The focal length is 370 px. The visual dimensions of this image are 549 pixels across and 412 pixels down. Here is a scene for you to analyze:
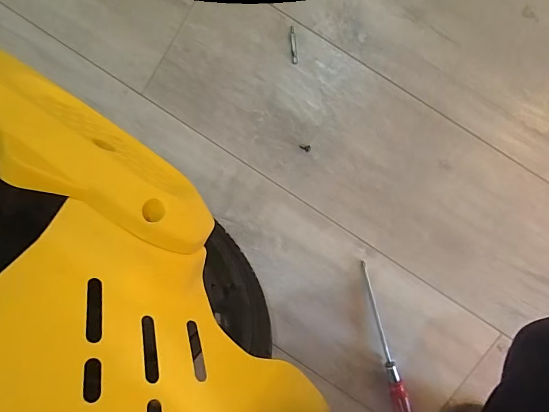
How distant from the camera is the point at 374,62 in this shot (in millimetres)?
492

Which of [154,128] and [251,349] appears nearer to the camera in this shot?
[251,349]

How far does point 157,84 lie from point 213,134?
0.11 metres

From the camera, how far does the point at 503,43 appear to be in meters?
0.47

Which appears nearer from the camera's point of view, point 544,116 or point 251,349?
point 251,349

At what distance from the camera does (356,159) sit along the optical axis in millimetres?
509

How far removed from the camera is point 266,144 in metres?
0.52

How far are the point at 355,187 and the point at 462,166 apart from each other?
142 mm

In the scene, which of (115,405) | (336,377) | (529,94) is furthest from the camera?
(336,377)

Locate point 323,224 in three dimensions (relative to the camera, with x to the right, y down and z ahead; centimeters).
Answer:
(6.9, 2.6, 52.1)

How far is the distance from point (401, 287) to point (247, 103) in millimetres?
336

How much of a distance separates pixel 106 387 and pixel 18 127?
17.6cm

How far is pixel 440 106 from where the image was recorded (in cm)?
48.6

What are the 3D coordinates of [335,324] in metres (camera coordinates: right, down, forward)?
(0.089, 0.172, 0.534)

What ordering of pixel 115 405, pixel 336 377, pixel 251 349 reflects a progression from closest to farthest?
pixel 115 405, pixel 251 349, pixel 336 377

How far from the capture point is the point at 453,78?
18.92 inches

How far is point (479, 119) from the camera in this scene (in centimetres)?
48.4

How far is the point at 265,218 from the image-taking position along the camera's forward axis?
52.8 centimetres

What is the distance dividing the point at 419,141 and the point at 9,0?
2.012 ft

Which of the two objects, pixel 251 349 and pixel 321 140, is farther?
pixel 321 140

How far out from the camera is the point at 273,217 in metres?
0.53

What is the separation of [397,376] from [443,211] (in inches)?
9.35

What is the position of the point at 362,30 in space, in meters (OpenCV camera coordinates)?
(0.116, -0.231, 0.487)
